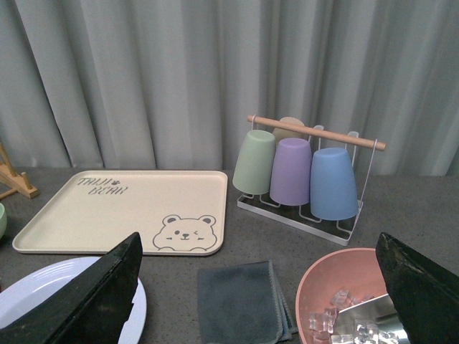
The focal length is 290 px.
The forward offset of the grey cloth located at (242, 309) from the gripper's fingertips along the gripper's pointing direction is 17 centimetres.
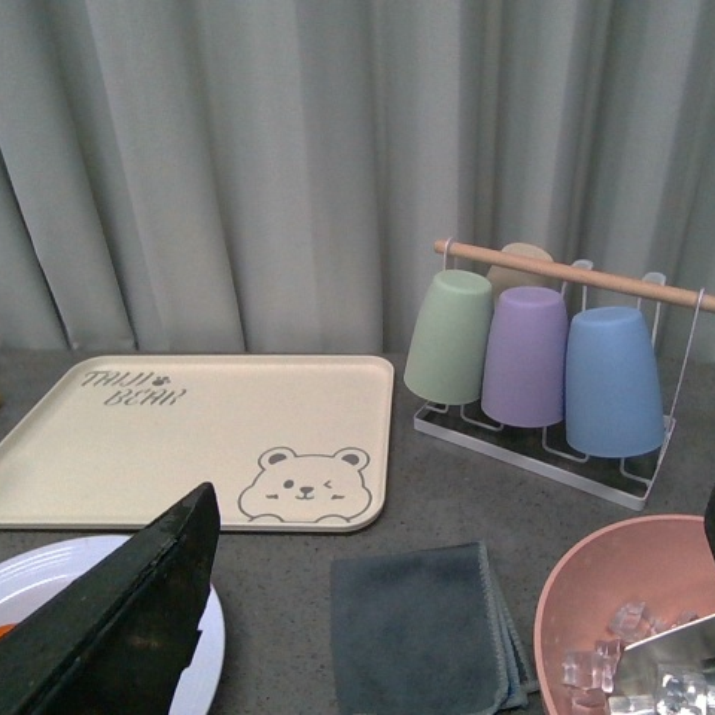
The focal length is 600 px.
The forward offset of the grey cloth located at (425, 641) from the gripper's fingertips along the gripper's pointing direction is 17 centimetres.
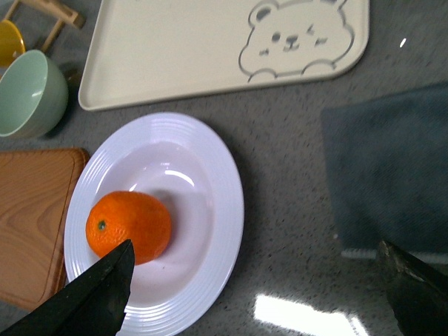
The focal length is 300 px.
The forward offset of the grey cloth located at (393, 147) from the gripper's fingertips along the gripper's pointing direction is 13 centimetres.
